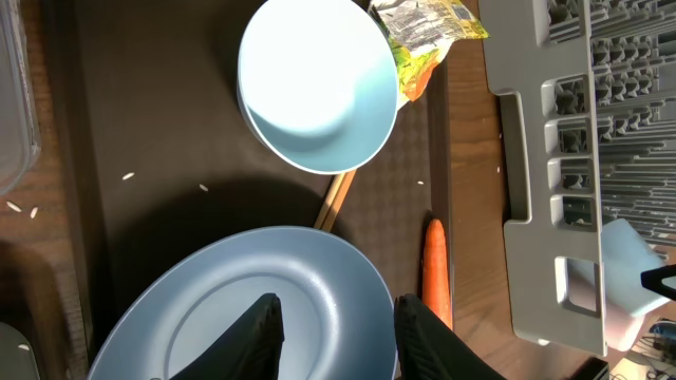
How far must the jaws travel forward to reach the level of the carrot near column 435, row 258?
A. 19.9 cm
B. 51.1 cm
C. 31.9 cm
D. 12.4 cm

A

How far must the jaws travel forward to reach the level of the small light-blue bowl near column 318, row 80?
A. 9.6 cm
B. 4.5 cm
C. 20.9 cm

C

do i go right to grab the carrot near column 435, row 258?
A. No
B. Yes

B

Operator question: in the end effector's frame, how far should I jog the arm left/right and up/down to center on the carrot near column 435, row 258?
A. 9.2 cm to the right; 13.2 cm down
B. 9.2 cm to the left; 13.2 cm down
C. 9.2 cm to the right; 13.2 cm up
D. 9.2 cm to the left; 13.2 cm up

A

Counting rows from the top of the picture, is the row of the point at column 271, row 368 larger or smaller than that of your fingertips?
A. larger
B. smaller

A

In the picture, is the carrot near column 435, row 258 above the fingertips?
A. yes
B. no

A

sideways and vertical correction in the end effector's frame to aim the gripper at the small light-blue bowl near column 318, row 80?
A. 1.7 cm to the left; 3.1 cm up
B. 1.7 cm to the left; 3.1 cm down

A

